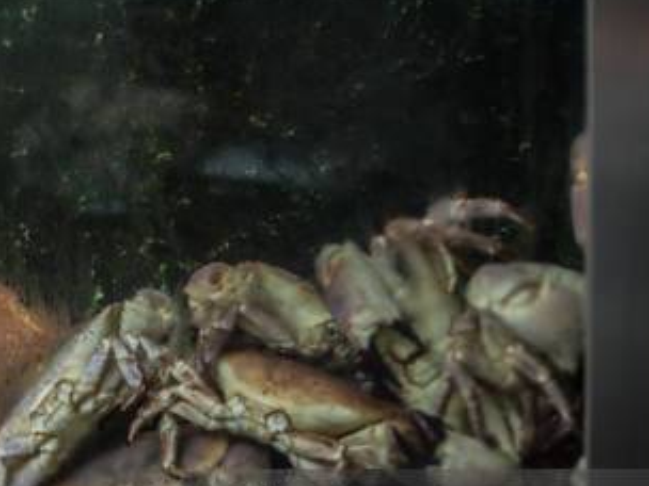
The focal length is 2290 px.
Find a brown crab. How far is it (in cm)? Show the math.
Position in the image: (285, 412)
Endpoints: (156, 391), (421, 438)
Span in the image = √((421 − 156)² + (438 − 391)²) = 269 px
Actual span ≈ 17.6 cm
Distance = focal length × actual span / span in the image = 2290 × 17.6 / 269 = 149.8 cm
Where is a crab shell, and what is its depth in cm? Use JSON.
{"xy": [80, 395], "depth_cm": 159.5}
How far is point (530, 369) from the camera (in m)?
1.398
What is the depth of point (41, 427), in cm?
161.7
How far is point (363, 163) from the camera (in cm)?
143.5
